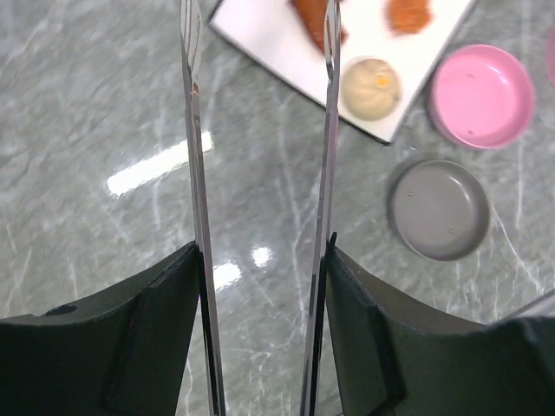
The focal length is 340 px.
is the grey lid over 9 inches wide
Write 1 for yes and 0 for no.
0
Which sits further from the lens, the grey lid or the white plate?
The grey lid.
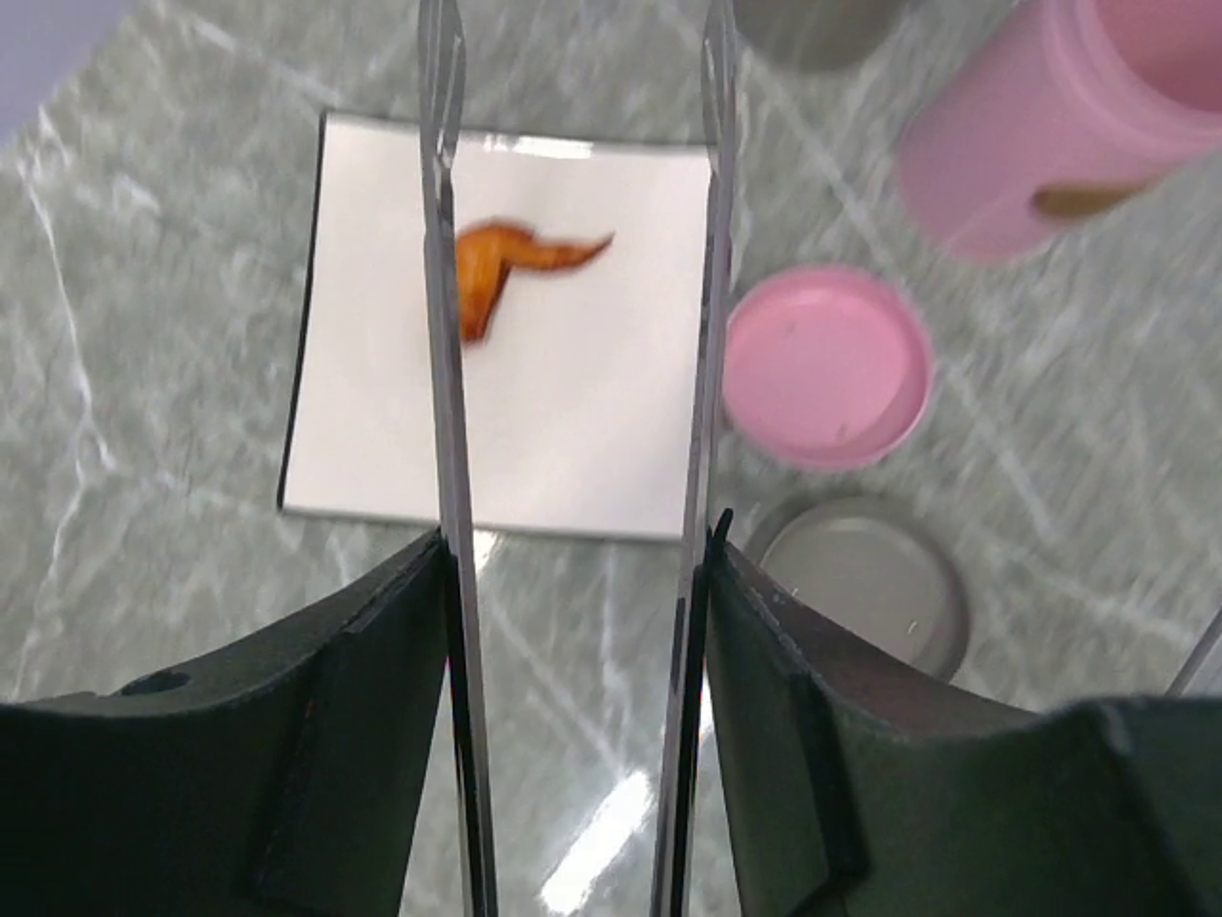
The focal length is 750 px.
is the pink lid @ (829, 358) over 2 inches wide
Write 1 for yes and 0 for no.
1
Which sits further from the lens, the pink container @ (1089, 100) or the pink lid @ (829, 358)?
The pink lid.
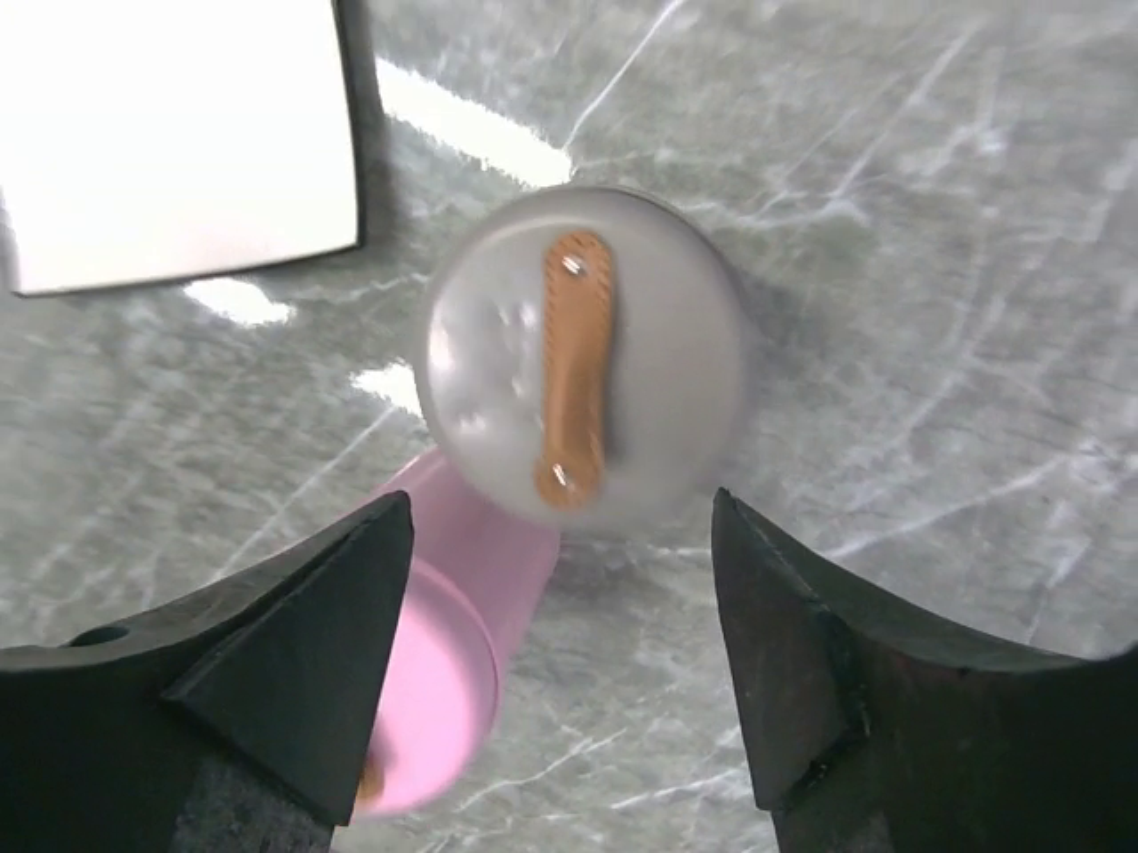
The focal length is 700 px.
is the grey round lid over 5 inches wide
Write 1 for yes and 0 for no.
0
